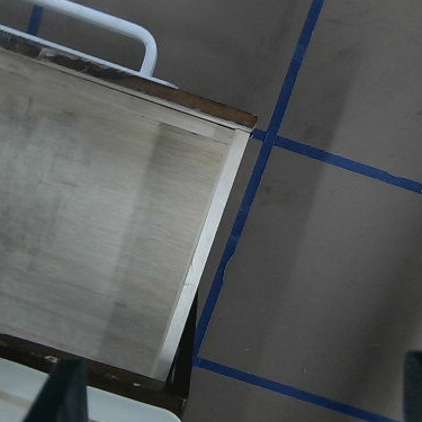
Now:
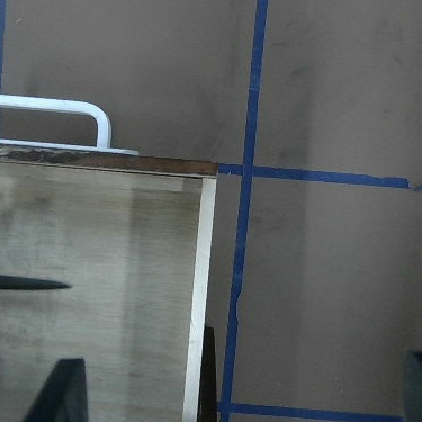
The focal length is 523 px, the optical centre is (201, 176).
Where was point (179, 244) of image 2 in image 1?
[193, 190]
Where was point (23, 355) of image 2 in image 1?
[16, 259]
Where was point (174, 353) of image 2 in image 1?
[163, 293]
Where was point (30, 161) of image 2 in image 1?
[73, 70]
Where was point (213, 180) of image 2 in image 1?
[246, 134]
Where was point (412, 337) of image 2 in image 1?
[385, 335]
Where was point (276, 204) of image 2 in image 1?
[289, 177]
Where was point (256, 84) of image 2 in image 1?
[300, 55]
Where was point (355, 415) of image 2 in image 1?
[311, 395]
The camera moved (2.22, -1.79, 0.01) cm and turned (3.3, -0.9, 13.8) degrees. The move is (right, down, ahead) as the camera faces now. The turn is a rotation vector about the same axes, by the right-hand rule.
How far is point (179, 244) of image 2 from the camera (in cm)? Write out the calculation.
In image 1: (193, 190)
Lens distortion: small
With the camera's turn undone = (193, 190) rotated by (-3.3, 0.9, -13.8) degrees = (208, 220)
Disparity in x = 208 − 179 = 29 px
Pixels from centre = 208 − 201 = 7 px
Depth = (focal length × move right − pixels from centre × move ahead) ÷ disparity = (523 × 2.22 − 7 × 0.01) ÷ 29 = (1161.06 − 0.07) ÷ 29 = 1160.99 ÷ 29 = 40.0 cm
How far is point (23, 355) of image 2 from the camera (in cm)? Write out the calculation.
In image 1: (16, 259)
Lens distortion: small
With the camera's turn undone = (16, 259) rotated by (-3.3, 0.9, -13.8) degrees = (52, 331)
Disparity in x = 52 − 23 = 29 px
Pixels from centre = 52 − 201 = -149 px
Depth = (focal length × move right − pixels from centre × move ahead) ÷ disparity = (523 × 2.22 − (-149) × 0.01) ÷ 29 = (1161.06 − (-1.49)) ÷ 29 = 1162.55 ÷ 29 = 40.1 cm
